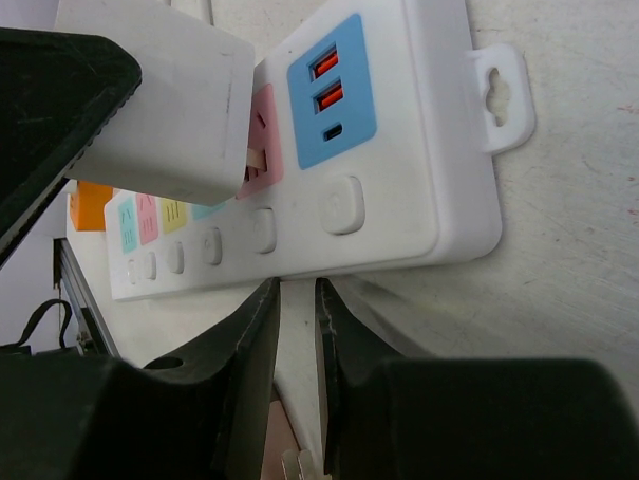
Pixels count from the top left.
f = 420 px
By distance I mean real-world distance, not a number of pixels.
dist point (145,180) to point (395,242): 7.6 centimeters.
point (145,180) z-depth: 12.2 centimeters.
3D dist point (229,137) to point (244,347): 7.1 centimeters.
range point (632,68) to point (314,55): 7.7 centimeters.
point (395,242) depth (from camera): 10.1 centimeters.
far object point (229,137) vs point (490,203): Point (229,137).
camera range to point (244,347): 8.4 centimeters.
